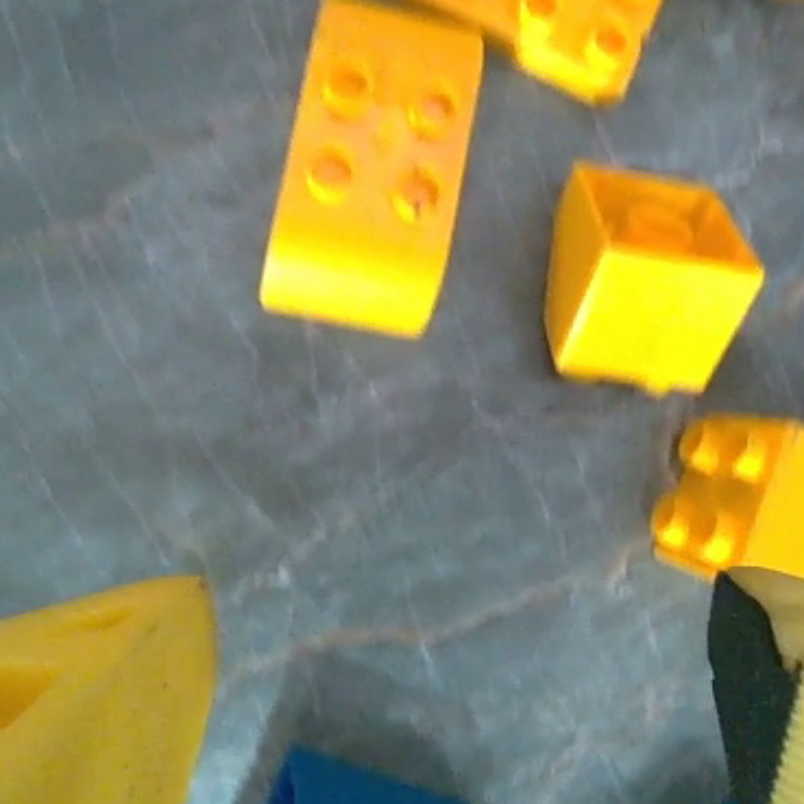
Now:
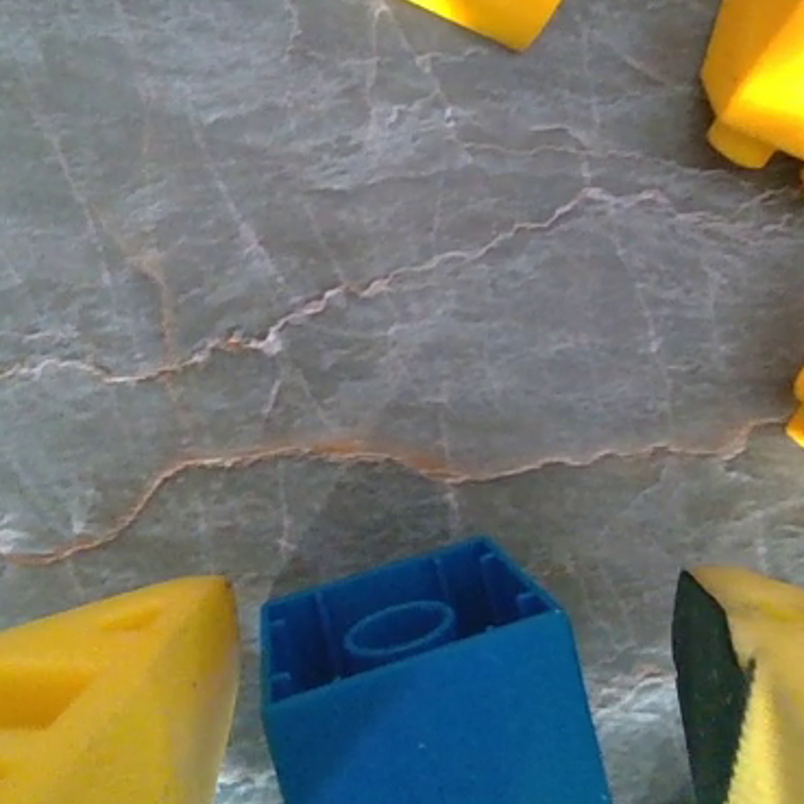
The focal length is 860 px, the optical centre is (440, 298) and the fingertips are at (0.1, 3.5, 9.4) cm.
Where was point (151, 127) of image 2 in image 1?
[173, 451]
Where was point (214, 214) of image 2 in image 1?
[227, 500]
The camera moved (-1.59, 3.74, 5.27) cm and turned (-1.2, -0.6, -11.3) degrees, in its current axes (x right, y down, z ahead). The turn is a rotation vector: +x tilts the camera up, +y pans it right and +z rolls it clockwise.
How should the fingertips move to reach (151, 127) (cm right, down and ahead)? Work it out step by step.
Same point in image 1: (173, 451)
Lens distortion: small
With the camera's turn undone = (173, 451) rotated by (1.2, 0.6, 11.3) degrees = (161, 378)
Shift in y = 378 − 127 = 251 px
Pixels from centre = 378 − 298 = 80 px
Depth = (focal length × move down − pixels from centre × move ahead) ÷ shift = (860 × 3.74 − 80 × 5.27) ÷ 251 = (3216.4 − 421.6) ÷ 251 = 2794.8 ÷ 251 = 11.1 cm
Right of the camera = (x − centre x) × depth ÷ focal length = (151 − 440) × 11.1 ÷ 860 = -3.7 cm
Down from the camera = (y − centre y) × depth ÷ focal length = (127 − 298) × 11.1 ÷ 860 = -2.2 cm
From the fingertips = (right, down, depth) − fingertips = (-3.7, -2.2, 11.1) − (0.1, 3.5, 9.4) = (-3.8, -5.7, 1.7) cm
Between the fingers? no
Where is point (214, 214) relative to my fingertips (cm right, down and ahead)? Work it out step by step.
Same point in image 1: (227, 500)
Lens distortion: small
With the camera's turn undone = (227, 500) rotated by (1.2, 0.6, 11.3) degrees = (204, 436)
Shift in y = 436 − 214 = 222 px
Pixels from centre = 436 − 298 = 138 px
Depth = (focal length × move down − pixels from centre × move ahead) ÷ shift = (860 × 3.74 − 138 × 5.27) ÷ 222 = (3216.4 − 727.26) ÷ 222 = 2489.14 ÷ 222 = 11.2 cm
Right of the camera = (x − centre x) × depth ÷ focal length = (214 − 440) × 11.2 ÷ 860 = -2.9 cm
Down from the camera = (y − centre y) × depth ÷ focal length = (214 − 298) × 11.2 ÷ 860 = -1.1 cm
From the fingertips = (right, down, depth) − fingertips = (-2.9, -1.1, 11.2) − (0.1, 3.5, 9.4) = (-3.0, -4.6, 1.8) cm
Between the fingers? no
